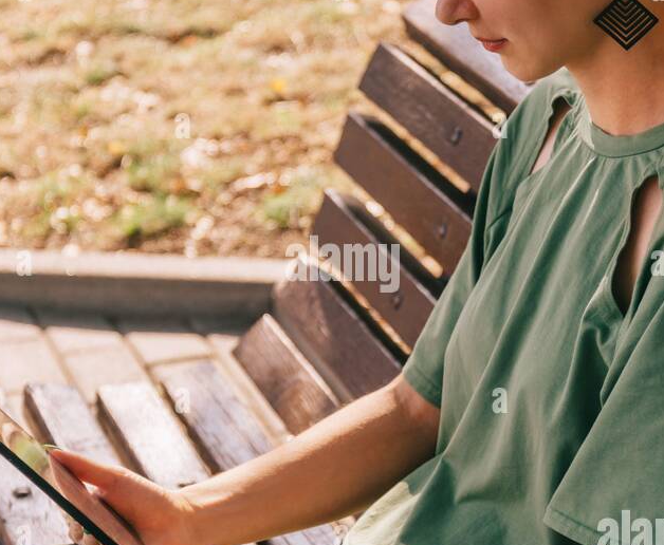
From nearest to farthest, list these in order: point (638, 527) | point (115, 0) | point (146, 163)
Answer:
1. point (638, 527)
2. point (146, 163)
3. point (115, 0)

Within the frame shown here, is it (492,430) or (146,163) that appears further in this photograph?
(146,163)

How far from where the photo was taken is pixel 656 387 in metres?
1.81

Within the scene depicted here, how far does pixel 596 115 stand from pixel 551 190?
17 centimetres

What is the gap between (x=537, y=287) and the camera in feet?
7.15

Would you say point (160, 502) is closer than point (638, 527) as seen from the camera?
No

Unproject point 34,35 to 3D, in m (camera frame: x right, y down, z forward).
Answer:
(-1.29, -1.03, 6.37)

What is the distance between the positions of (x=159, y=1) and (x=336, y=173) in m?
1.63

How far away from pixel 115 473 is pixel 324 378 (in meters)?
1.28

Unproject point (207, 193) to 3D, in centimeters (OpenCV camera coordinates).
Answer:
(-45, -29, 530)

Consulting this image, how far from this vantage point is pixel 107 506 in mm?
2321

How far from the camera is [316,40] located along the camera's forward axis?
6.17 metres

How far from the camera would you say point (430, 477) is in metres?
2.32

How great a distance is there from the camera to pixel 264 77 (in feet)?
19.6

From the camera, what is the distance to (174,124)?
5711mm

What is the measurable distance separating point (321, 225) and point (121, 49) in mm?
2781

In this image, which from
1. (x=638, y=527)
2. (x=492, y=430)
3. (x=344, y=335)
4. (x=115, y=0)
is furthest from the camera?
(x=115, y=0)

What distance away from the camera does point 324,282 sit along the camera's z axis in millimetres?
3597

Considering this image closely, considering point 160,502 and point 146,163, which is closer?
point 160,502

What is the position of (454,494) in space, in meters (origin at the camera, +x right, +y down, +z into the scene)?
(0.19, 0.35, 2.29)

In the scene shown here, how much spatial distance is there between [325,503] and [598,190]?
0.77m

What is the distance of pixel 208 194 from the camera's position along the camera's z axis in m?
5.29

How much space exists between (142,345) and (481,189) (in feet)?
7.06
